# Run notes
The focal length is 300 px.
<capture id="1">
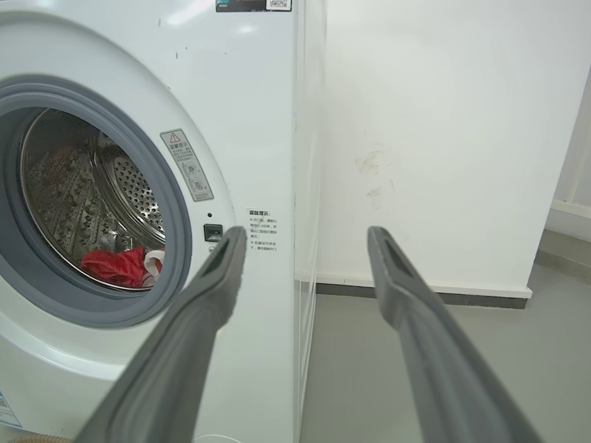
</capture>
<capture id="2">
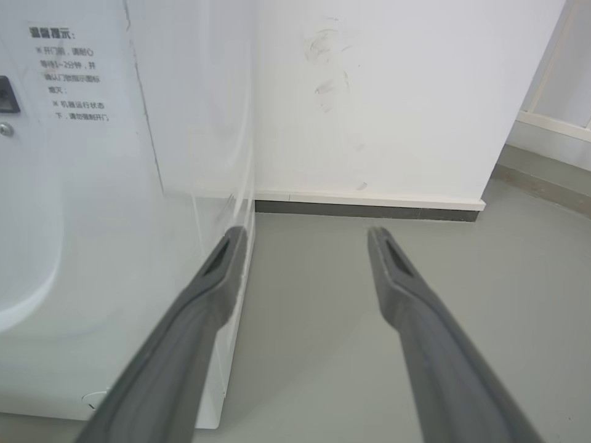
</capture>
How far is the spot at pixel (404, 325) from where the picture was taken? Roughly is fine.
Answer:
3 in
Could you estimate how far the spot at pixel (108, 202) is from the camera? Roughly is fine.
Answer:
8 in
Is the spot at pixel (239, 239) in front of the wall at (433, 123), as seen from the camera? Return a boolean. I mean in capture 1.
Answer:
true
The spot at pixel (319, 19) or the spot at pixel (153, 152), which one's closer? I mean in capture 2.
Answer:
the spot at pixel (153, 152)
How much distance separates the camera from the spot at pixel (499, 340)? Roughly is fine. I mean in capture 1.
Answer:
33 in
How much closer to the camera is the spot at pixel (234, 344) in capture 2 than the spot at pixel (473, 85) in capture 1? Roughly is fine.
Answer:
8 in
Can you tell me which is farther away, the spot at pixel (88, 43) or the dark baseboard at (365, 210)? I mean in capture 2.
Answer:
the dark baseboard at (365, 210)
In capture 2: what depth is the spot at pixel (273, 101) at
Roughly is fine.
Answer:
30 in
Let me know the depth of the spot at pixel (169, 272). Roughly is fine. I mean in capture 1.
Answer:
16 in
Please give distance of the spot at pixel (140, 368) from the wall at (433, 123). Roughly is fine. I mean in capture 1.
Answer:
36 in
